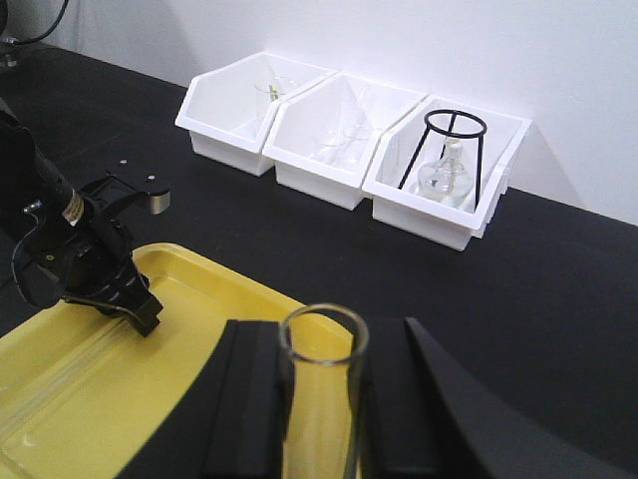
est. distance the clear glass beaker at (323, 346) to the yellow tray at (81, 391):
391 millimeters.
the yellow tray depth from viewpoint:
427 millimeters.
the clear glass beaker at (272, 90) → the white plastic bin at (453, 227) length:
371 millimeters.
